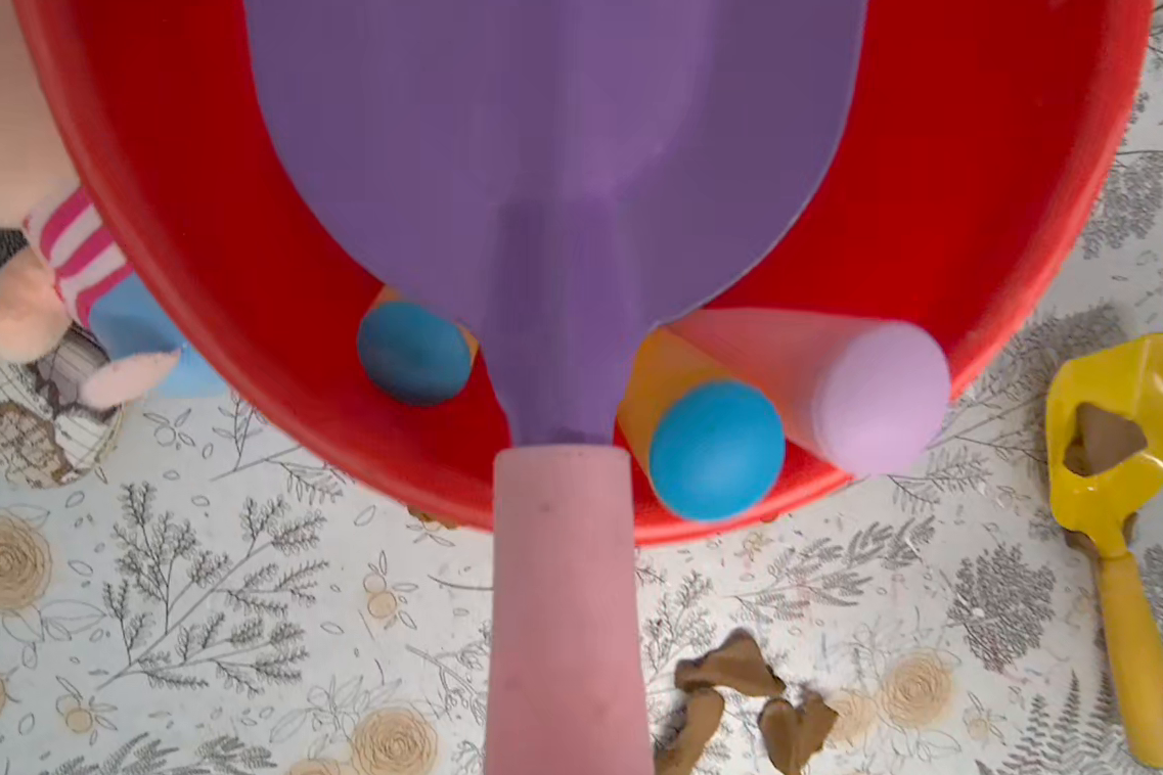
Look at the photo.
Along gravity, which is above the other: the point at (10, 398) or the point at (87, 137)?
the point at (87, 137)
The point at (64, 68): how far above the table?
around 7.1 in
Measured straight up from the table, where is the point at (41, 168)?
around 3.1 in
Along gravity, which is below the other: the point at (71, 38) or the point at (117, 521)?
the point at (117, 521)
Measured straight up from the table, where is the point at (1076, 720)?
around 0.0 in
